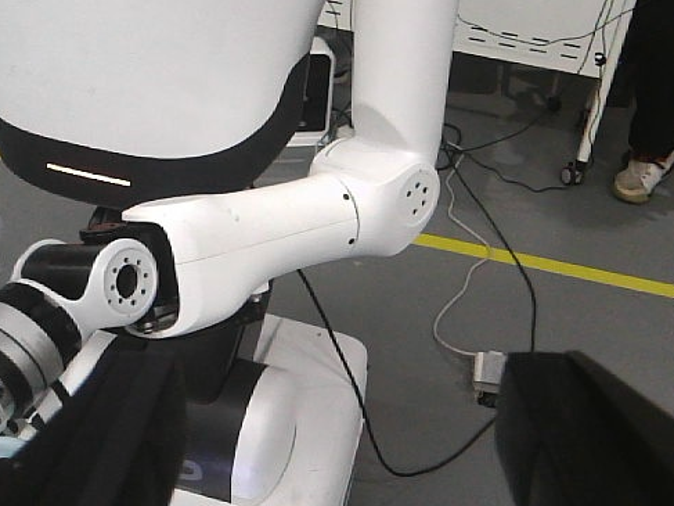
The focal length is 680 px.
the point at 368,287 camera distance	1.76m
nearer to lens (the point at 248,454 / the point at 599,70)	The point at 248,454
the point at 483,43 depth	2.12m
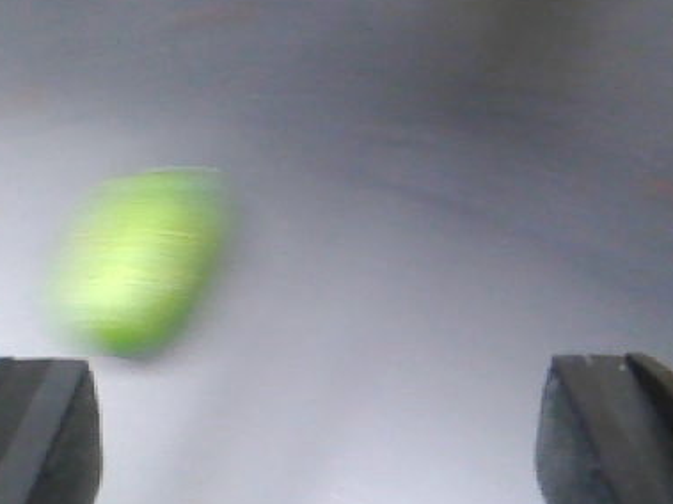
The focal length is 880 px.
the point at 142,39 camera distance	0.41m
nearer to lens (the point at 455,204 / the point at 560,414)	The point at 560,414
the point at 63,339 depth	0.37m
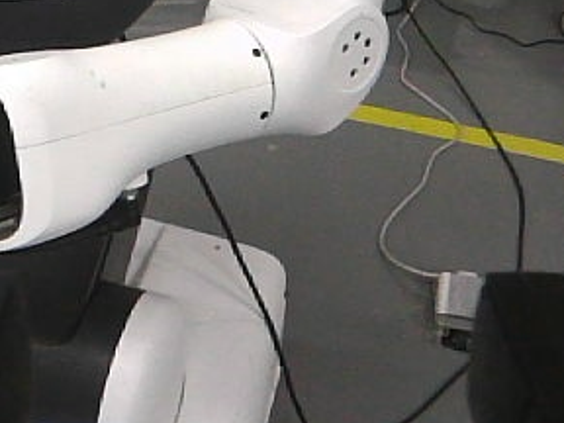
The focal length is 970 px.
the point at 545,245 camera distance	1.72m
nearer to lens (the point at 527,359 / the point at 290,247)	The point at 527,359
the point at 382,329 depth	1.52m
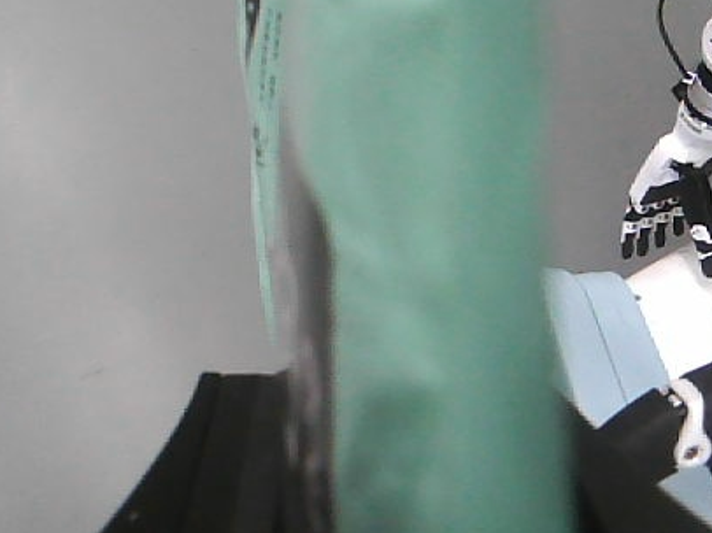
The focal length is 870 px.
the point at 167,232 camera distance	1.32m
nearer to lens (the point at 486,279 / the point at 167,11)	The point at 486,279
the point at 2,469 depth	1.13m
